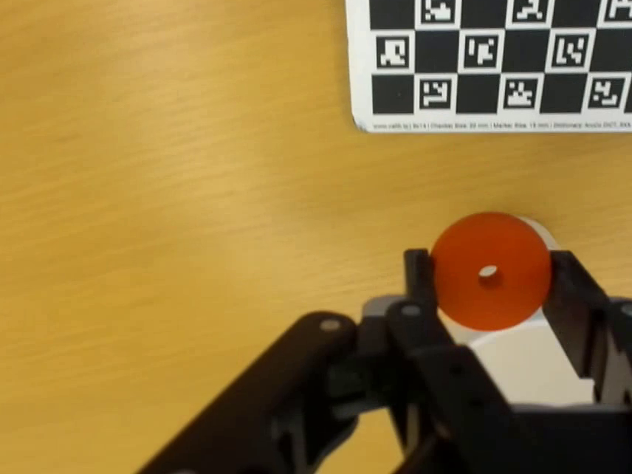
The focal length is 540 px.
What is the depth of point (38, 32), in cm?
25.7
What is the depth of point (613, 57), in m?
0.245
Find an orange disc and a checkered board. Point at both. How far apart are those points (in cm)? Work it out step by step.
Orange disc: pixel (489, 249), depth: about 15.7 cm
Checkered board: pixel (526, 37), depth: about 24.1 cm
Difference across the image: about 9.4 cm
Depth difference = 24.1 - 15.7 = 8.4 cm
Total distance = sqrt(difference across the image^2 + depth difference^2) = sqrt(9.4^2 + 8.4^2) = 12.6 cm
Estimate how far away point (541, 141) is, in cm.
27.3
